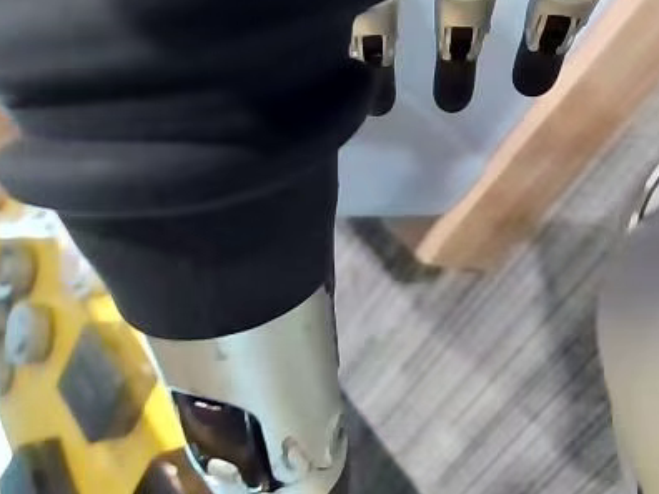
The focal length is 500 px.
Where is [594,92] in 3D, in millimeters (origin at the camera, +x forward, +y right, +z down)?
(451, 251, -147)

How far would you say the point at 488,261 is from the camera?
1.980ft

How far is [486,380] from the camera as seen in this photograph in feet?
2.151

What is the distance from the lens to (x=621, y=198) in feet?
1.842

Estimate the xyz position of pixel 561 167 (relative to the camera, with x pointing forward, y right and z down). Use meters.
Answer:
(0.527, 0.253, -0.087)

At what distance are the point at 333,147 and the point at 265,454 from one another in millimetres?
44

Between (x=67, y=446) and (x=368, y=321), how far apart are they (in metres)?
0.449

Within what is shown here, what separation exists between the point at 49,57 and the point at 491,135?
407 millimetres

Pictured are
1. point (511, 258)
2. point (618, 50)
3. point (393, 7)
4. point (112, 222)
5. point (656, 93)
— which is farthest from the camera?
point (511, 258)

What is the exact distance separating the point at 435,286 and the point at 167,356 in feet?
2.181

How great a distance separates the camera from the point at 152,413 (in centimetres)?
63.5

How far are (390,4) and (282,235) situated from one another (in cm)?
10.4

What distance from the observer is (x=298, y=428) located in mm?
73

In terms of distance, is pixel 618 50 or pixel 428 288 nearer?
pixel 618 50

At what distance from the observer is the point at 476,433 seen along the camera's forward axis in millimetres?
660

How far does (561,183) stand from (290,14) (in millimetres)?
588

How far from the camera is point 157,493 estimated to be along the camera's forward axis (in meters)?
0.553

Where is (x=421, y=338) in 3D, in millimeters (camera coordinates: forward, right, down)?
(719, 133, 130)

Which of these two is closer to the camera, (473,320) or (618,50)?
(618,50)

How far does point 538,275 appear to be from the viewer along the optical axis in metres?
0.619

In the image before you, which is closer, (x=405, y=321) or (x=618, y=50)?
(x=618, y=50)

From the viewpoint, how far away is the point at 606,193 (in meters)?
0.572

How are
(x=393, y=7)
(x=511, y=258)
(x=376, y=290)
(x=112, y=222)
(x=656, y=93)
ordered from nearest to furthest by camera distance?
(x=112, y=222) → (x=393, y=7) → (x=656, y=93) → (x=511, y=258) → (x=376, y=290)
